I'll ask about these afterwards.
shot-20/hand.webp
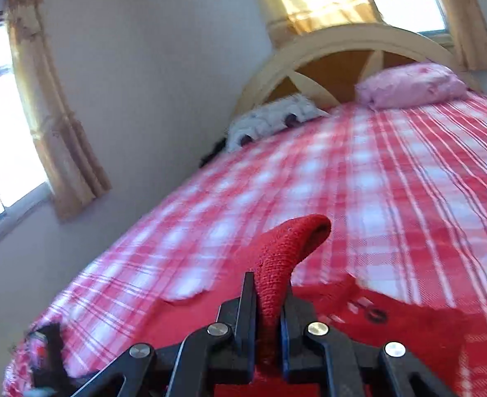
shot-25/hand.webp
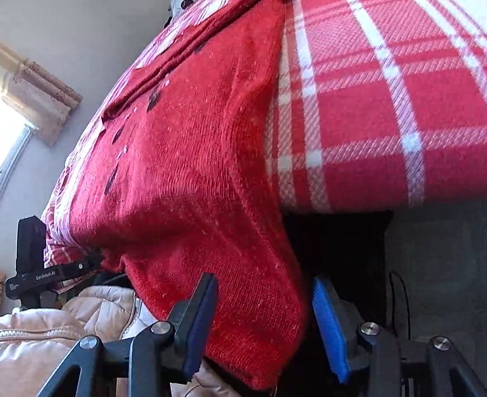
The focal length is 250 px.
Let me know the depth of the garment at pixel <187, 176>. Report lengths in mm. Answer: around 137 millimetres
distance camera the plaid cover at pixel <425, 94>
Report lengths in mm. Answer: around 78 millimetres
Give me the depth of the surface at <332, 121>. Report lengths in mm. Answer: around 101 millimetres
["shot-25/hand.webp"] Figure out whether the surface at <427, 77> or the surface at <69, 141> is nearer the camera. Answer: the surface at <427, 77>
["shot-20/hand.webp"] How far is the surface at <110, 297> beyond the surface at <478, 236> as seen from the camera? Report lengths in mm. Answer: around 259 millimetres
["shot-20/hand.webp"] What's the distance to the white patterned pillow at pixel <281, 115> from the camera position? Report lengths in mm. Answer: around 1298 millimetres
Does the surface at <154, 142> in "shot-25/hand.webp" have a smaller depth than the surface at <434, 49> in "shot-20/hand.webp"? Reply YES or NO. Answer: YES
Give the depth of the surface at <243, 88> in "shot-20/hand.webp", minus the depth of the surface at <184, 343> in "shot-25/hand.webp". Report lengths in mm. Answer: 1716 millimetres
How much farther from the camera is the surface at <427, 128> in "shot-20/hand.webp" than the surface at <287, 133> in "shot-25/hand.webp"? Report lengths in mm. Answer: 521 millimetres
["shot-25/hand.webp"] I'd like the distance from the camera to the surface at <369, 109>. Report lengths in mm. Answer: around 93 millimetres
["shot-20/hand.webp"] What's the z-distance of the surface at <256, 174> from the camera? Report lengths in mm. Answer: around 857 millimetres
